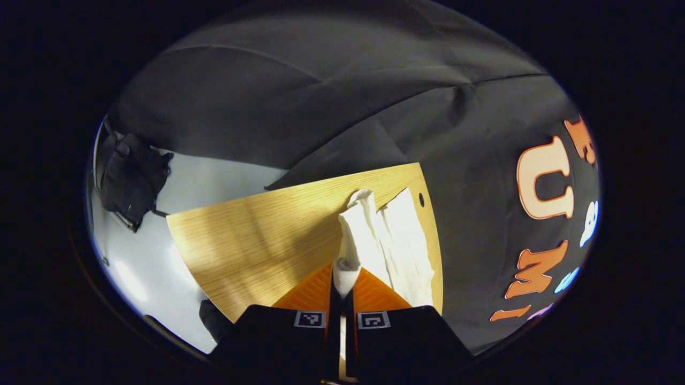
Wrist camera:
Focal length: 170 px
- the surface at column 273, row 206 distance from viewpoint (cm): 17.0
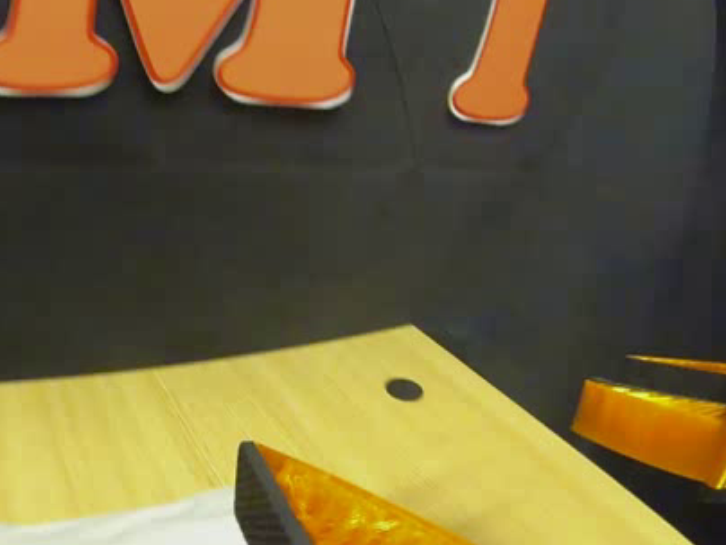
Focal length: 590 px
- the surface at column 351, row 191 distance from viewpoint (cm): 69.2
